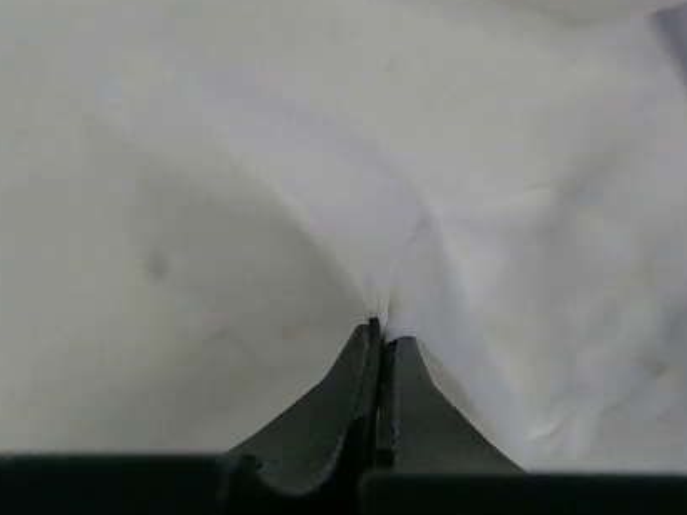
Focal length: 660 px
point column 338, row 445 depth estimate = 8.1 centimetres
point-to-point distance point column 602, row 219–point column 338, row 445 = 34.5 centimetres
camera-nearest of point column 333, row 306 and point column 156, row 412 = Point column 156, row 412
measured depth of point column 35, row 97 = 25.8 centimetres
